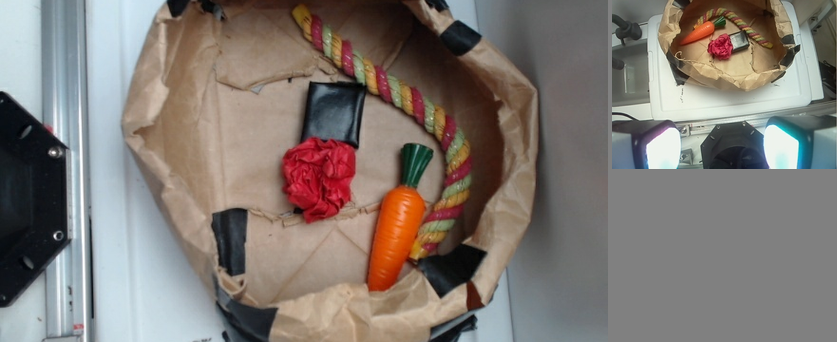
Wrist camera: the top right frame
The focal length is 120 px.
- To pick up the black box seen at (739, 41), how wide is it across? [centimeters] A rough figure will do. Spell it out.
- four centimetres
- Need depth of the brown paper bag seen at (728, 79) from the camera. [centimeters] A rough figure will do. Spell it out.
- eighteen centimetres
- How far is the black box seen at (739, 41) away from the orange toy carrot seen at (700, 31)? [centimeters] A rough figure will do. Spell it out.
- ten centimetres
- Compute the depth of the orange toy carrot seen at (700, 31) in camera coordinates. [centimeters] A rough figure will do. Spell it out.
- twenty-eight centimetres
